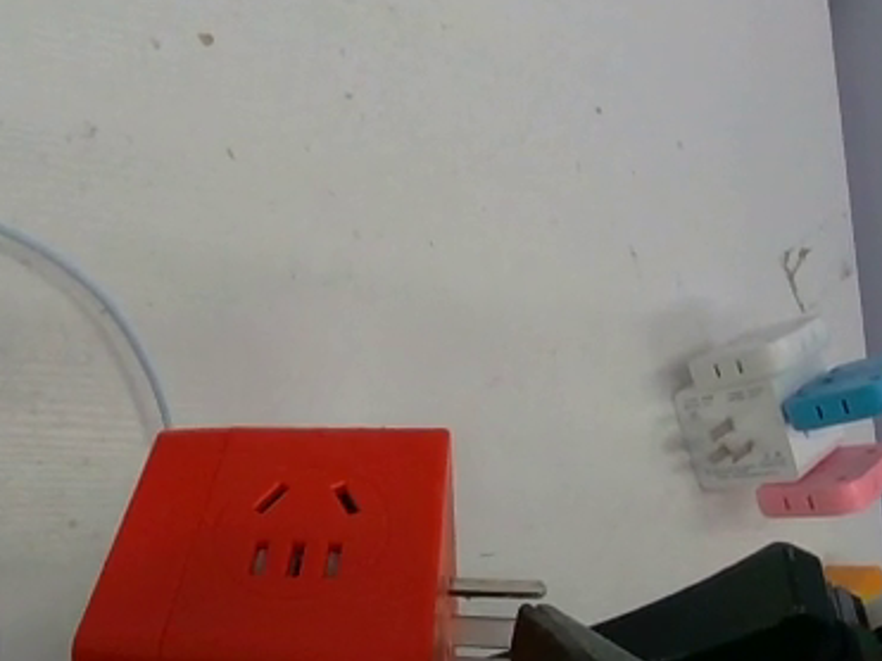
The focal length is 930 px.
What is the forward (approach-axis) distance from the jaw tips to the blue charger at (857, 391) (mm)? 237
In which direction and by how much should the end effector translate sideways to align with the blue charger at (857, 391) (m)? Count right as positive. 0.273
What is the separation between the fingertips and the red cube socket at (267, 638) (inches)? 0.2
